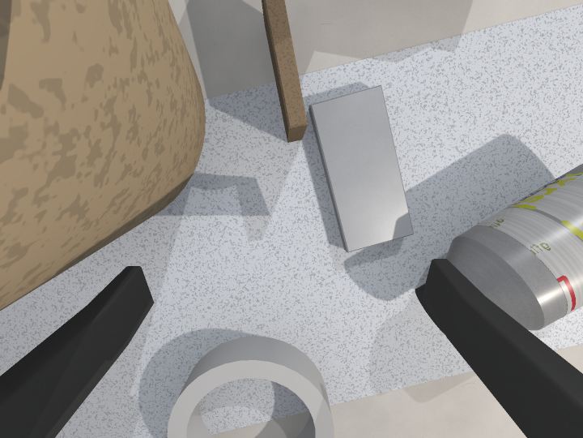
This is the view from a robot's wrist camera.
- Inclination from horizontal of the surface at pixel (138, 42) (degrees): 81
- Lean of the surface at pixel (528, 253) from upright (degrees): 48
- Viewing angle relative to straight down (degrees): 7
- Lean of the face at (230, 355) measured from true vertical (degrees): 0
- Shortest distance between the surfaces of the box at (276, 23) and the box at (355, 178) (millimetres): 7
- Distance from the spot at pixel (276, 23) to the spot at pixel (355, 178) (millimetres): 84
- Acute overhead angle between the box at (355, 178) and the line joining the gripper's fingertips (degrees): 76
